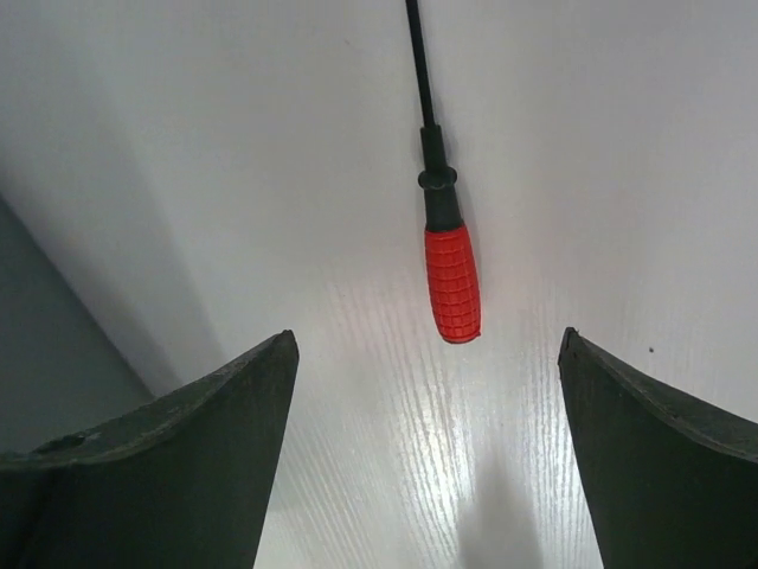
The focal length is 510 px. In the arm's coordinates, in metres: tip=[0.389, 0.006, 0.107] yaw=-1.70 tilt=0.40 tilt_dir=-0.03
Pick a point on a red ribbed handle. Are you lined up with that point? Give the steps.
Red ribbed handle: at (455, 295)
Going straight down, the gripper lands at: (435, 238)
Gap right in the picture: about 0.008 m
Gap up in the picture: about -0.025 m
Picture right, in the arm's axes = (cos(yaw), sin(yaw)) = (cos(-1.70), sin(-1.70)) = (-0.129, -0.992)
Picture up, in the arm's axes = (-sin(yaw), cos(yaw)) = (0.992, -0.129)
Move = gap right * picture right + gap up * picture up = 0.008 * (-0.129, -0.992) + (-0.025) * (0.992, -0.129) = (-0.026, -0.005) m
Goal = tip + move = (0.389, 0.006) + (-0.026, -0.005) = (0.363, 0.001) m
Length of the move = sqrt((-0.026)^2 + (-0.005)^2) = 0.026 m
Lined up (within 0.02 m)? 0.026 >= 0.02, so no
